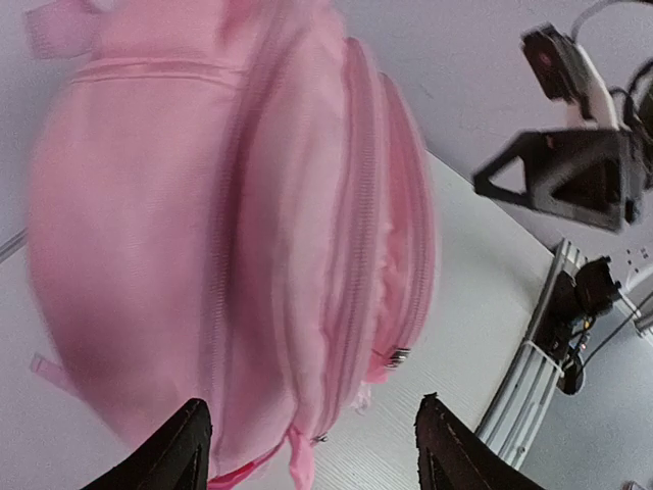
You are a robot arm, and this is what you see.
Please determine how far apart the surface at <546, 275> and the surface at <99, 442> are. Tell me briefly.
Close to 0.818 meters.

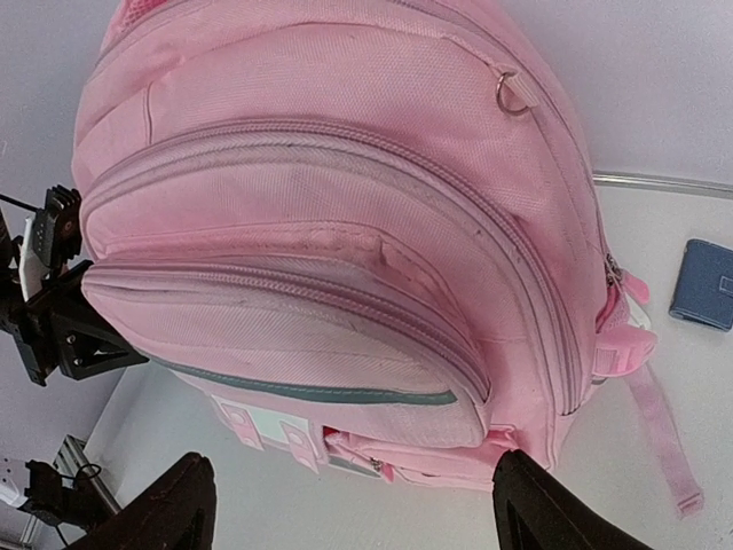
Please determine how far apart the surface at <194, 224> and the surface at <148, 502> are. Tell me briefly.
Close to 0.107 meters.

